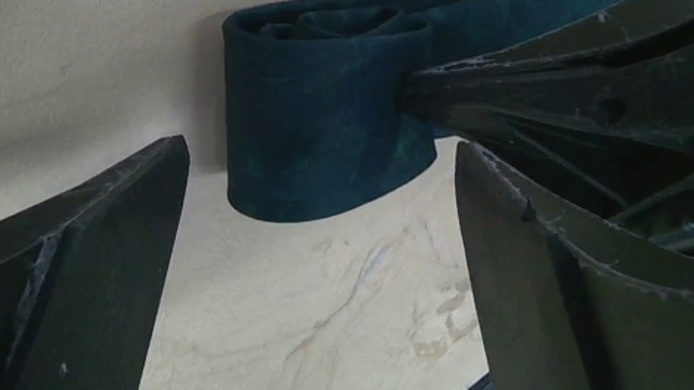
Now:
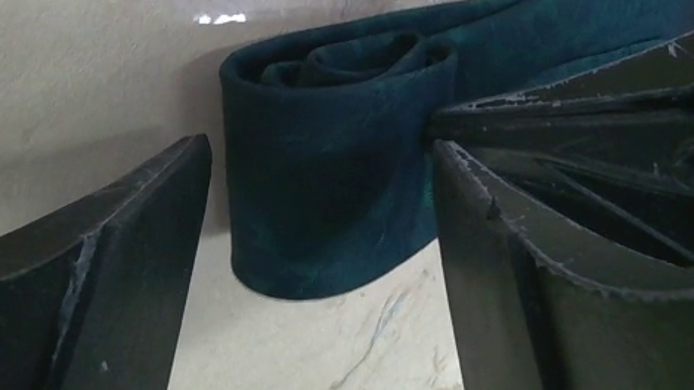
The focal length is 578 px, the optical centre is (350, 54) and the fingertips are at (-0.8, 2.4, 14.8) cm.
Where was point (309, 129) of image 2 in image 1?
[292, 72]
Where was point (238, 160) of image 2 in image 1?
[235, 97]
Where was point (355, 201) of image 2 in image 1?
[331, 140]
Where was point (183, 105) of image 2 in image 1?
[193, 54]
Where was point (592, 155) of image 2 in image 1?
[530, 105]
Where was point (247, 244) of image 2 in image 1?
[239, 172]
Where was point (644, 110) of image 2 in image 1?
[574, 66]
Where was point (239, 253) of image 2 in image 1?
[232, 180]
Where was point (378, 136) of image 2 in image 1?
[353, 86]
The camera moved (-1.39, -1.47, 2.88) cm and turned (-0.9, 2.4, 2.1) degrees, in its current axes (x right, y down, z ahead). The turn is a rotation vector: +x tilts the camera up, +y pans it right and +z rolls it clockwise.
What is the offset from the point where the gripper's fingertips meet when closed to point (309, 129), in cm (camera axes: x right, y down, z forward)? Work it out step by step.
Match in image 1: (292, 72)
Lens distortion: small
Without the rotation = (292, 72) rotated by (0.9, -2.4, -2.1) degrees = (268, 66)
Disparity in y = 66 - 129 = -63 px
Pixels from centre = 66 - 54 = 12 px
Depth = (focal length * move down - pixels from centre * move ahead) / disparity = (578 * (-1.47) - 12 * 2.88) / (-63) = (-849.66 - 34.56) / (-63) = -884.22 / (-63) = 14.0 cm
Right of the camera = (x - centre x) * depth / focal length = (309 - 350) * 14.0 / 578 = -1.0 cm
Down from the camera = (y - centre y) * depth / focal length = (129 - 54) * 14.0 / 578 = 1.8 cm
From the fingertips = (right, down, depth) - fingertips = (-1.0, 1.8, 14.0) - (-0.8, 2.4, 14.8) = (-0.2, -0.6, -0.8) cm
Between the fingers? maybe
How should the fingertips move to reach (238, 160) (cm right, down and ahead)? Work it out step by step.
Match in image 1: (235, 97)
Lens distortion: small
Without the rotation = (235, 97) rotated by (0.9, -2.4, -2.1) degrees = (211, 93)
Disparity in y = 93 - 160 = -67 px
Pixels from centre = 93 - 54 = 39 px
Depth = (focal length * move down - pixels from centre * move ahead) / disparity = (578 * (-1.47) - 39 * 2.88) / (-67) = (-849.66 - 112.32) / (-67) = -961.98 / (-67) = 14.4 cm
Right of the camera = (x - centre x) * depth / focal length = (238 - 350) * 14.4 / 578 = -2.8 cm
Down from the camera = (y - centre y) * depth / focal length = (160 - 54) * 14.4 / 578 = 2.6 cm
From the fingertips = (right, down, depth) - fingertips = (-2.8, 2.6, 14.4) - (-0.8, 2.4, 14.8) = (-2.0, 0.2, -0.4) cm
Between the fingers? yes
